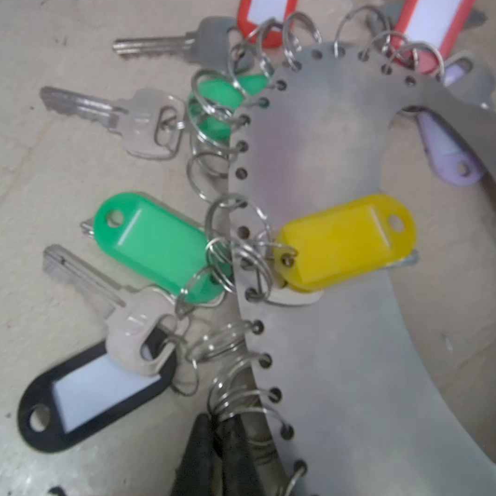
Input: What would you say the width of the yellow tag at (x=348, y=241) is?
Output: Roughly 2.1 cm
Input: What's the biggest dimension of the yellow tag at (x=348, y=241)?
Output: Roughly 4.8 cm
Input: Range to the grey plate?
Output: Roughly 9.0 cm
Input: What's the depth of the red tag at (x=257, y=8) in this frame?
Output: Roughly 12.6 cm
